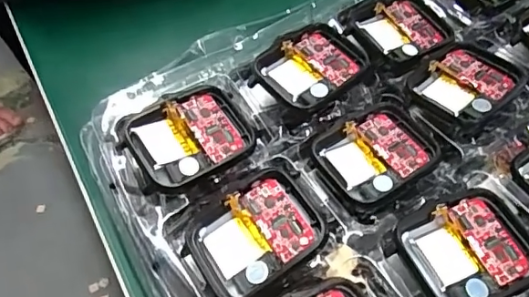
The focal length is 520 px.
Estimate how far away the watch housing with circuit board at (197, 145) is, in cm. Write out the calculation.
Edges: (142, 187), (254, 130)
True span ~ 4.8 cm
Apparent span = sqrt((254 - 142)**2 + (187 - 130)**2) = 126 px
Distance = focal length * true span / apparent span = 520 * 4.8 / 126 = 19.8 cm
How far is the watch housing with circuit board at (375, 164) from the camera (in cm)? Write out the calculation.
Edges: (331, 189), (418, 127)
True span ~ 4.1 cm
Apparent span = sqrt((418 - 331)**2 + (189 - 127)**2) = 107 px
Distance = focal length * true span / apparent span = 520 * 4.1 / 107 = 19.9 cm
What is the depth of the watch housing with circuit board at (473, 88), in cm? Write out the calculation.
Edges: (425, 59), (496, 112)
True span ~ 3.7 cm
Apparent span = sqrt((496 - 425)**2 + (112 - 59)**2) = 89 px
Distance = focal length * true span / apparent span = 520 * 3.7 / 89 = 21.6 cm
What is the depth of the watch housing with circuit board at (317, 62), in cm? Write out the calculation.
Edges: (276, 97), (344, 37)
True span ~ 3.9 cm
Apparent span = sqrt((344 - 276)**2 + (97 - 37)**2) = 91 px
Distance = focal length * true span / apparent span = 520 * 3.9 / 91 = 22.3 cm
